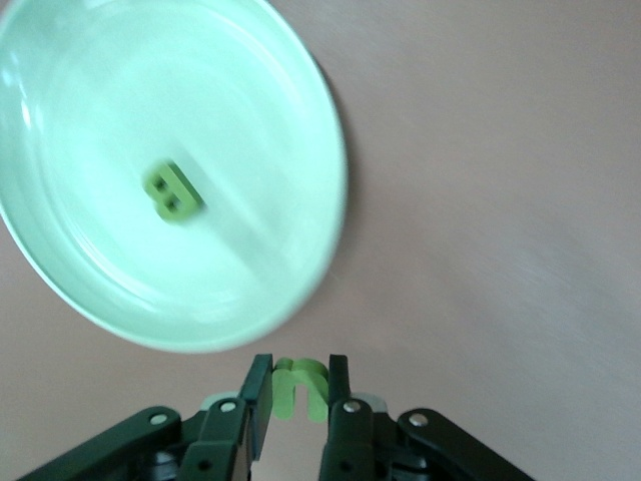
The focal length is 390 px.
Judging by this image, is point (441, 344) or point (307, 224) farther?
point (441, 344)

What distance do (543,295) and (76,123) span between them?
27.3cm

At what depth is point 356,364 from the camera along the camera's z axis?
0.777 ft

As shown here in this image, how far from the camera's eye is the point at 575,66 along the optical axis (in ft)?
0.567

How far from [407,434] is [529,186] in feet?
0.463

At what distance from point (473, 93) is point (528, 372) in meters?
0.155

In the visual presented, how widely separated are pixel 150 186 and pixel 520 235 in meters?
0.199

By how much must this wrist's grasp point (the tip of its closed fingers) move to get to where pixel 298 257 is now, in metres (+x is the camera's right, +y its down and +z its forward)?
(-0.003, -0.056, 0.042)

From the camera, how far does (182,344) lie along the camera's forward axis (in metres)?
0.223

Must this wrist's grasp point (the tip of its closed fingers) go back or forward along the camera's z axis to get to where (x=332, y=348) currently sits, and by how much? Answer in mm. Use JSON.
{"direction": "forward", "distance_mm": 72}

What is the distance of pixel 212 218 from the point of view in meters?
0.220

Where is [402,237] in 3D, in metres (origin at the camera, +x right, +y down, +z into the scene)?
(0.042, -0.004, 0.209)

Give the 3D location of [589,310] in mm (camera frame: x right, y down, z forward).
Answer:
(140, 34, 203)

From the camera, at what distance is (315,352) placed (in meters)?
0.239

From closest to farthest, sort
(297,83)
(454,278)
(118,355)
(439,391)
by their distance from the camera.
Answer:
(297,83) < (454,278) < (439,391) < (118,355)

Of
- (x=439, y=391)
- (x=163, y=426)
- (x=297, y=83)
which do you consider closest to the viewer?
(x=163, y=426)

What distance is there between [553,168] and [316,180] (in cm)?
11.5

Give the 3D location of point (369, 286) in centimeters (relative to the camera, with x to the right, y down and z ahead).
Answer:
(2.6, 2.3, 22.0)

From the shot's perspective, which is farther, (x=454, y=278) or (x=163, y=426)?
(x=454, y=278)

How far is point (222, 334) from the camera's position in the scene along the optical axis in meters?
0.220

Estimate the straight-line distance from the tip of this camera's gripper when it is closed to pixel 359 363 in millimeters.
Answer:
79

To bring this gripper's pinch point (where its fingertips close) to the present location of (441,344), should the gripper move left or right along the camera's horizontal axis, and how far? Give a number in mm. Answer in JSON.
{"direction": "right", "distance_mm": 78}

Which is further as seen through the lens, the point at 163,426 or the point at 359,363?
the point at 359,363

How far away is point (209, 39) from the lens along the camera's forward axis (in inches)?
7.49

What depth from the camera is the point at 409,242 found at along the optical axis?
0.685ft

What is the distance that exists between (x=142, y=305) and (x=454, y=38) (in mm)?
223

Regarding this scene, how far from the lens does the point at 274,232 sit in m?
0.214
